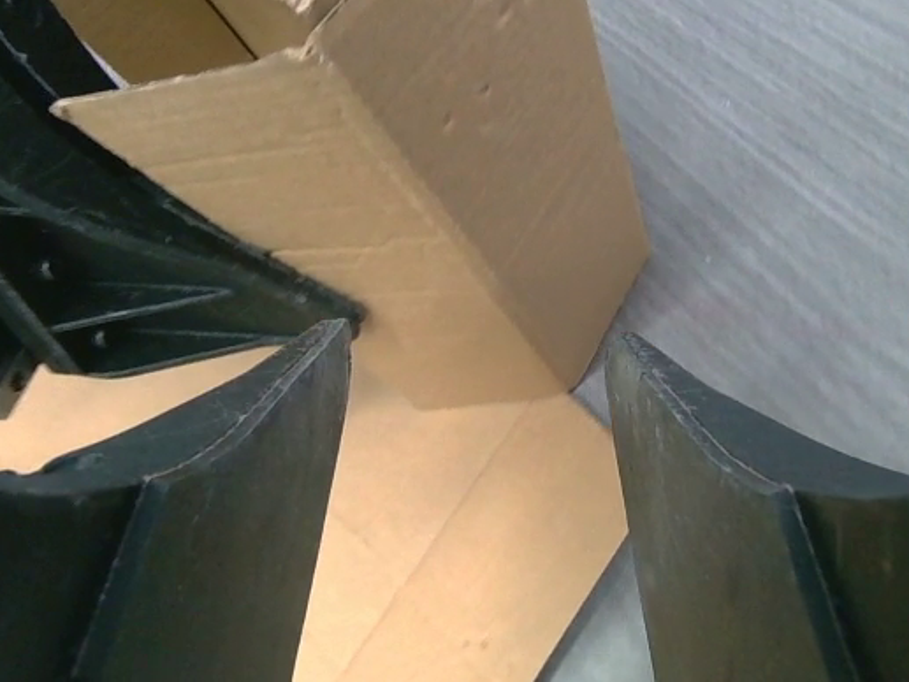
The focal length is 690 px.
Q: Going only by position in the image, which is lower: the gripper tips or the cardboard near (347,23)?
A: the gripper tips
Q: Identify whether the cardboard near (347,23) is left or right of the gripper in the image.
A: left
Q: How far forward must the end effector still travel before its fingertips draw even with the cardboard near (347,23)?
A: approximately 1.9 centimeters
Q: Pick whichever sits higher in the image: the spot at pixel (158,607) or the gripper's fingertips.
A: the gripper's fingertips
